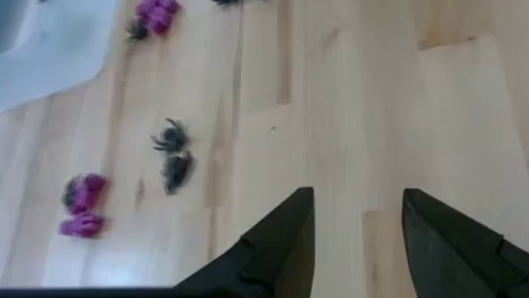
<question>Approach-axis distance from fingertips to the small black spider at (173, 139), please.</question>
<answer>181 mm.</answer>
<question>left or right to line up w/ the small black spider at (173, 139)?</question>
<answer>Left.</answer>
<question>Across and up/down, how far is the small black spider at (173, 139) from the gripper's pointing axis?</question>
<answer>122 mm left, then 48 mm down.</answer>
